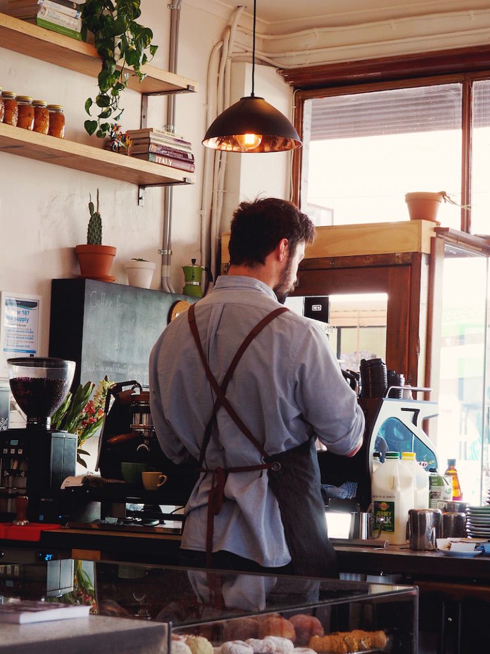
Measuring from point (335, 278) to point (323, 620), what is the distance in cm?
425

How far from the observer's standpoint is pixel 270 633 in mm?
1304

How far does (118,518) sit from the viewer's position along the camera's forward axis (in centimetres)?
315

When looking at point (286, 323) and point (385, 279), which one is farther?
point (385, 279)

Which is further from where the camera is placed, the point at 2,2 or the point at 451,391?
the point at 451,391

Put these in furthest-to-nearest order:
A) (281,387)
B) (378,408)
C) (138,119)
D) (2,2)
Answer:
(138,119) → (2,2) → (378,408) → (281,387)

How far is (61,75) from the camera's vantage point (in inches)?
195

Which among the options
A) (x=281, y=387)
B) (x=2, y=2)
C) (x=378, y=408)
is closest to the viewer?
(x=281, y=387)

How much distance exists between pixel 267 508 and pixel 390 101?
13.6 feet

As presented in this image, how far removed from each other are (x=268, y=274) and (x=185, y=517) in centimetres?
63

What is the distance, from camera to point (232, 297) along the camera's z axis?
93.9 inches

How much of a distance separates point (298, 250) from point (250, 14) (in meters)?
3.91

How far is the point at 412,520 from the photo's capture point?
2584 mm

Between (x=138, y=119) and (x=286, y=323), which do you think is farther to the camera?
(x=138, y=119)

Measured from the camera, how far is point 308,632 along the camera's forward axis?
53.7 inches

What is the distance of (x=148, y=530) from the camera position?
115 inches

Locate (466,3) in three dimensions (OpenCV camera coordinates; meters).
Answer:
(1.24, -1.82, 5.56)

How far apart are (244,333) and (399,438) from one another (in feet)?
3.14

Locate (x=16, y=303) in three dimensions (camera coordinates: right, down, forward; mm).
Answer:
(-1085, -114, 4699)

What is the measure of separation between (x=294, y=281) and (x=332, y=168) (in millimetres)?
3661

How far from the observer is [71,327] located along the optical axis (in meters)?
4.77

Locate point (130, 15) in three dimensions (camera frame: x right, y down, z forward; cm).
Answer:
(-55, -150, 478)

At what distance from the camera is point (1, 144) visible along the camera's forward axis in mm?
4484
